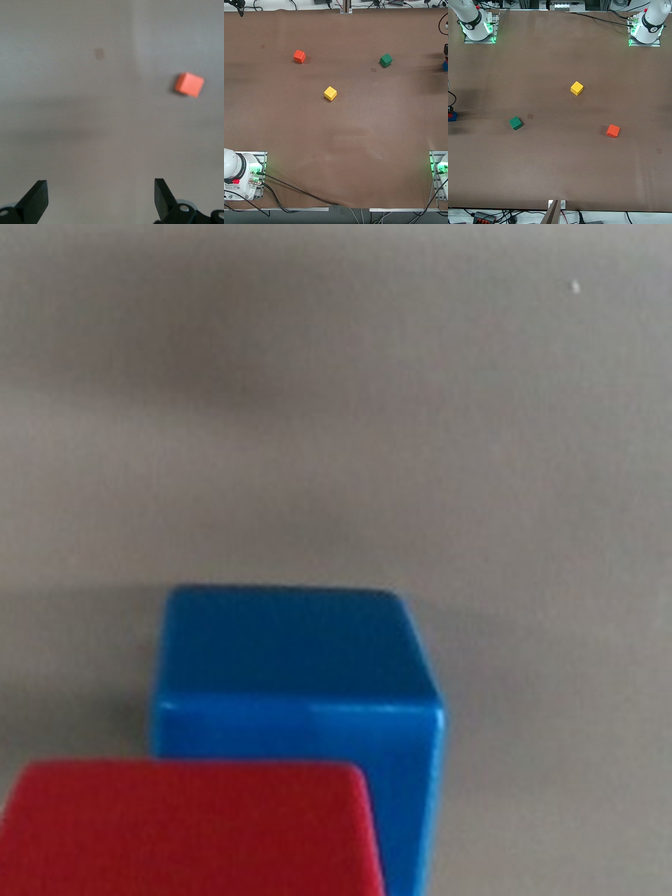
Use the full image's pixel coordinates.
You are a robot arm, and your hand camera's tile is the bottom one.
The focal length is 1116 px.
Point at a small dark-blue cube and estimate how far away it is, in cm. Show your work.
Location: (297, 713)
Opposite edges: (150, 724), (442, 757)
Size in pixels = √((442 - 150)² + (757 - 724)²) = 294 px
Real size ≈ 5.0 cm
Distance from the camera = focal length · real size / size in pixels = 1116 · 5.0 / 294 = 19.0 cm
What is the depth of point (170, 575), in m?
0.228
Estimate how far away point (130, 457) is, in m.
0.218
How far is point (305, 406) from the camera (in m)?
0.216
